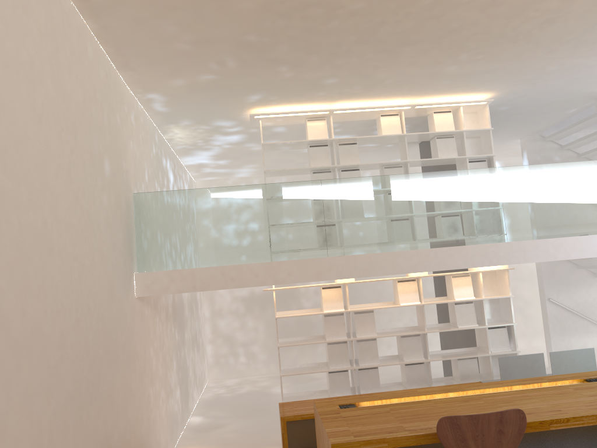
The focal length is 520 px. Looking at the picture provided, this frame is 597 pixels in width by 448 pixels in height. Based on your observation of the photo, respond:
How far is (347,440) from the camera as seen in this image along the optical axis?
2.24 metres

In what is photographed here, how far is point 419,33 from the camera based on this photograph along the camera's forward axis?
4.58 metres

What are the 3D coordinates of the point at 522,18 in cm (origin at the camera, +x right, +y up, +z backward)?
(194, 178, -449)

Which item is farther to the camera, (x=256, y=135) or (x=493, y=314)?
(x=256, y=135)

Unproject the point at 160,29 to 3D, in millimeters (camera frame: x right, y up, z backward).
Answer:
(-1100, 1552, -4126)

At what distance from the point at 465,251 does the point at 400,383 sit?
220 centimetres

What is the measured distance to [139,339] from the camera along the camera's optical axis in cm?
478

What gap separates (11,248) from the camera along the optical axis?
2.46 metres

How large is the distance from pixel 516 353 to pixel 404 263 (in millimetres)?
2335

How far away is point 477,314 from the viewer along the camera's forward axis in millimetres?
6422

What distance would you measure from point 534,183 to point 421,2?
227 cm

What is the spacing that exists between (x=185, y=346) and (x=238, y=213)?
3.23m

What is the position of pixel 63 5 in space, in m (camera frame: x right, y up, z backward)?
(-1.56, 1.45, -3.43)

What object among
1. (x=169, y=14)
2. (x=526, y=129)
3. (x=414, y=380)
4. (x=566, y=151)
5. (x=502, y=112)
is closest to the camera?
(x=169, y=14)

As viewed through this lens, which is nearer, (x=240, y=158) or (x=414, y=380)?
(x=414, y=380)

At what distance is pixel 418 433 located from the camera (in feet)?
7.39

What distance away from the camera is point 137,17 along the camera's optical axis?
392 cm

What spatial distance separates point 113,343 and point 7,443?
1.69m

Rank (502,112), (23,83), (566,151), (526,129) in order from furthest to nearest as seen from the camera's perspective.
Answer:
(566,151) → (526,129) → (502,112) → (23,83)

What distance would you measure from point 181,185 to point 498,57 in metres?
5.10

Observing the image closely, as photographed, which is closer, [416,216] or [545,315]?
[416,216]

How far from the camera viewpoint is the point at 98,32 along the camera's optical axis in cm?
405

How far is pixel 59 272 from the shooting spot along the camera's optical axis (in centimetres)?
302
